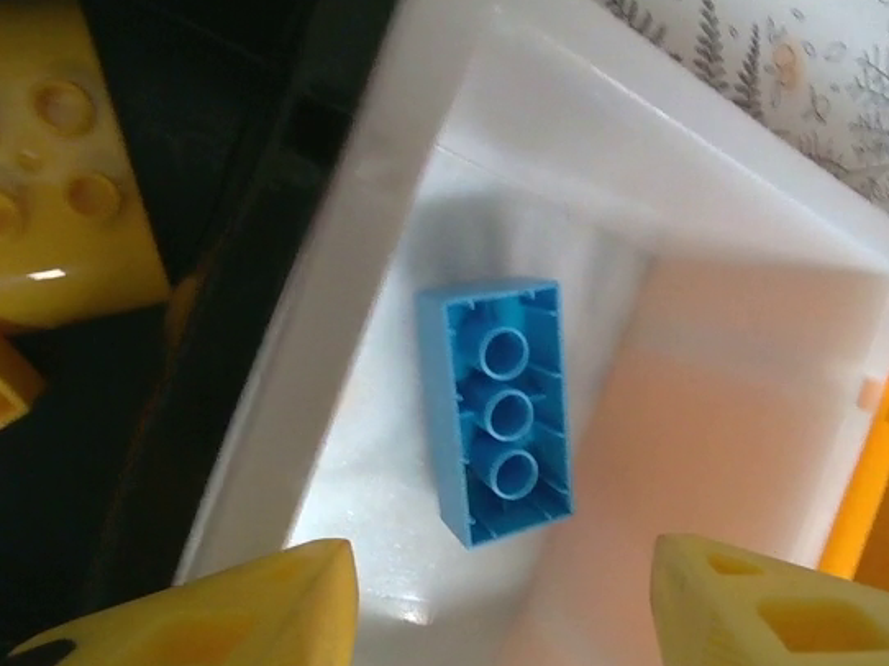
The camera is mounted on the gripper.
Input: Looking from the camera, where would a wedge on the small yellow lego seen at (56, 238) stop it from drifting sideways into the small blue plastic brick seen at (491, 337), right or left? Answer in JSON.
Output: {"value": "right"}
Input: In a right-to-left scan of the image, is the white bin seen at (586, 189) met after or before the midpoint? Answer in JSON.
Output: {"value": "before"}
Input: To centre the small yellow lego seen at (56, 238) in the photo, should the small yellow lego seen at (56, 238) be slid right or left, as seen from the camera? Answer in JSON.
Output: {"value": "right"}
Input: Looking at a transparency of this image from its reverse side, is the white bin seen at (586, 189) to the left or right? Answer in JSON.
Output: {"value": "left"}
